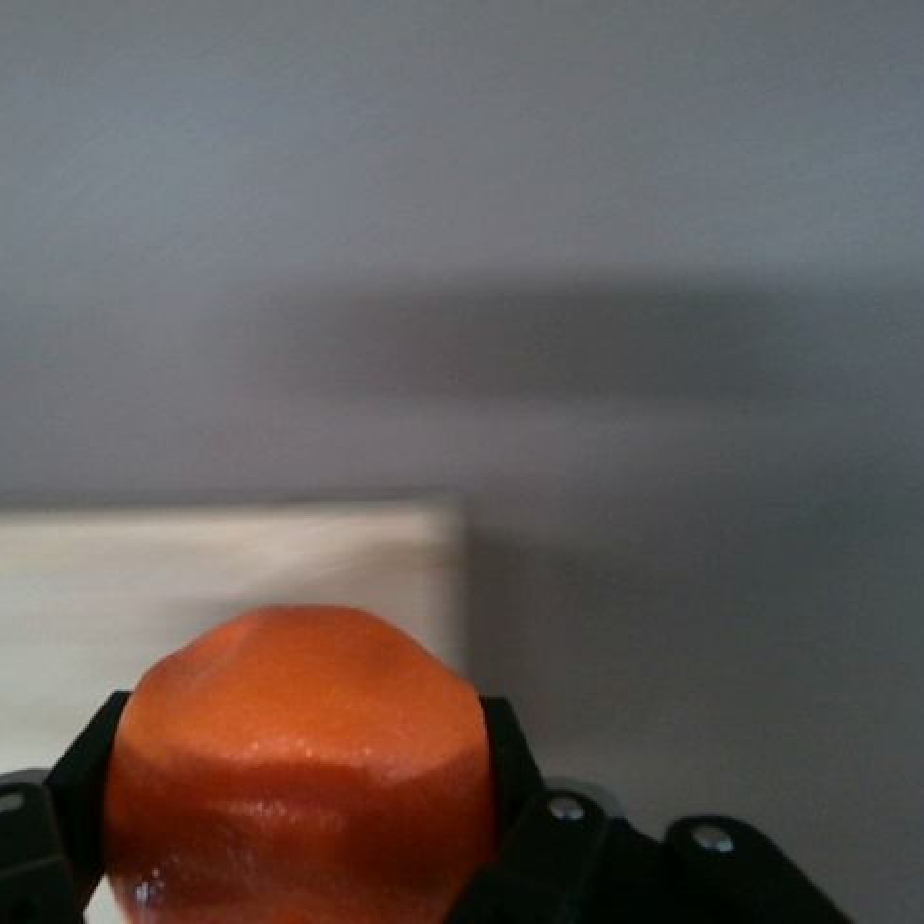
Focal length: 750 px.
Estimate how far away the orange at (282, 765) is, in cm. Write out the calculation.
True size ≈ 6.3 cm
Edges: (110, 765), (487, 765)
Apparent size = 487 − 110 = 377 px
Depth = focal length × true size ÷ apparent size = 750 × 6.3 ÷ 377 = 12.5 cm
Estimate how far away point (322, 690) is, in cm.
12.7
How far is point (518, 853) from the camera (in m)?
0.097
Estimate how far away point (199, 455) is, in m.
0.215
